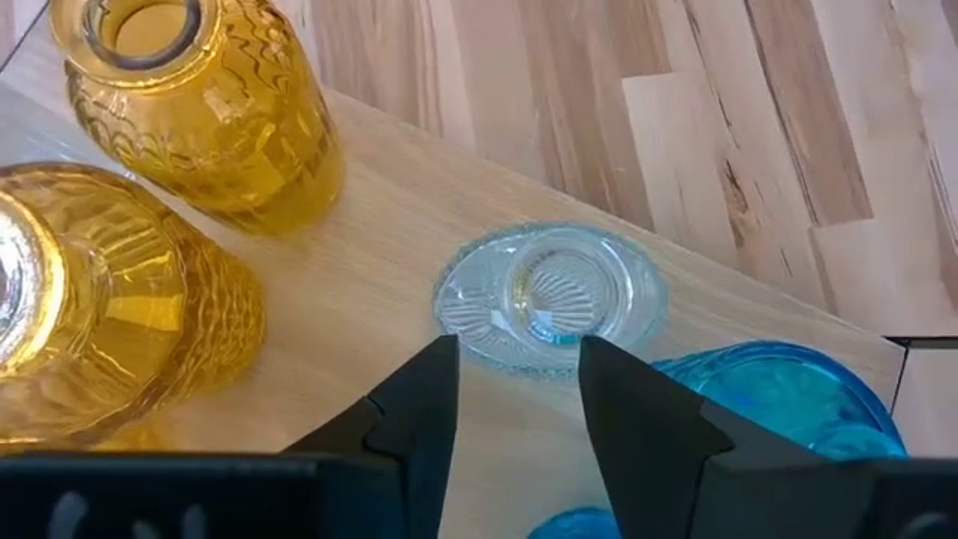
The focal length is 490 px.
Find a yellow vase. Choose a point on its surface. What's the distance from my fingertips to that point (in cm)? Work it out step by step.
Where the fingertips would meet: at (527, 358), depth ≈ 11.0 cm
Yellow vase: at (130, 307), depth ≈ 10.9 cm
Forward = object depth - fingertip depth = 10.9 - 11.0 = -0.1 cm
Right of the fingertips ≈ -9.0 cm
Down from the fingertips ≈ -1.1 cm
Straight-line distance = √(forward² + right² + down²) = √((-0.1)² + (-9.0)² + (-1.1)²) = 9.1 cm
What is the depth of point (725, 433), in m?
0.06
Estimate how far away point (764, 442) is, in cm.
6.2
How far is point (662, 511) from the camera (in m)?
0.07
